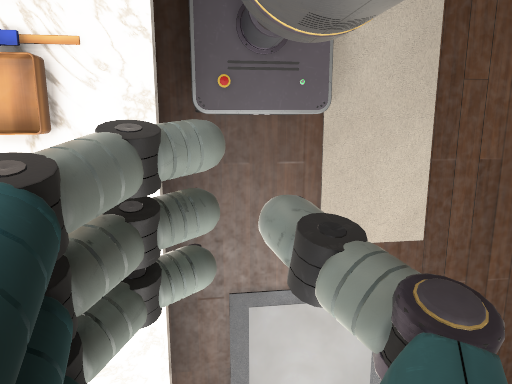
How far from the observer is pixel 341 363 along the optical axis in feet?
6.58

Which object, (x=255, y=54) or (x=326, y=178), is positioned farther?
(x=326, y=178)

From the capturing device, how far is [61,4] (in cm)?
68.8

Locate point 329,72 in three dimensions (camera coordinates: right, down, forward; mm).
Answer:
(281, -456, 1448)

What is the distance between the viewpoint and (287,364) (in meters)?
1.96

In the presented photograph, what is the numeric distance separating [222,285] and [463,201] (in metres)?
1.30

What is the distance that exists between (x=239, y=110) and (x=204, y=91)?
0.15 m

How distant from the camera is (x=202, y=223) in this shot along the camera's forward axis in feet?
0.62

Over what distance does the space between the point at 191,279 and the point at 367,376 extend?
2.17 metres

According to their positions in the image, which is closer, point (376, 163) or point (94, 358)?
point (94, 358)

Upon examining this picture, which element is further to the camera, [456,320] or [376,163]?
[376,163]

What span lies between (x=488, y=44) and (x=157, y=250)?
6.977 ft

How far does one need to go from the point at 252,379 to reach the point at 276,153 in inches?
45.82

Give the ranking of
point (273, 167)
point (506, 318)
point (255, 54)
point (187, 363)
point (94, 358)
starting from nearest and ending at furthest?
point (94, 358)
point (255, 54)
point (273, 167)
point (187, 363)
point (506, 318)

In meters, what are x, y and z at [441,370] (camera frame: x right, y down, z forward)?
(0.050, 0.048, 0.102)

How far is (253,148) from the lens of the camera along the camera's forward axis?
68.62 inches

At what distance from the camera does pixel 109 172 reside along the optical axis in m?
0.13

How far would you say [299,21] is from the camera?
0.67 meters

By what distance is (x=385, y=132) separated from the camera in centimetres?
180.5

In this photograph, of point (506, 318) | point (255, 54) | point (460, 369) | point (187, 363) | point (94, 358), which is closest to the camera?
point (460, 369)

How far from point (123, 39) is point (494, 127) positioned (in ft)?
6.12

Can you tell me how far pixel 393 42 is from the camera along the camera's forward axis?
172.8 centimetres

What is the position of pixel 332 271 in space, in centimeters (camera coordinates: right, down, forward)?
(3.0, 3.2, 15.0)
